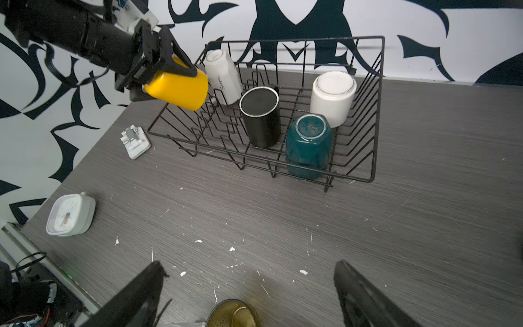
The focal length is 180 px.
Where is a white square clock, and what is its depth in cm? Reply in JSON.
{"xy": [71, 215], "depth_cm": 44.0}
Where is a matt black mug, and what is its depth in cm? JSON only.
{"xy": [262, 121], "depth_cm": 35.7}
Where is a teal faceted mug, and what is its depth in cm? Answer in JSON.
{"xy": [308, 145], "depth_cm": 28.6}
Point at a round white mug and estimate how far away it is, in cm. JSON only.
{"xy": [333, 96], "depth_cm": 35.5}
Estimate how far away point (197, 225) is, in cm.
40.2
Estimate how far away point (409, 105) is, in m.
0.43
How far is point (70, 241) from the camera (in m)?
0.46
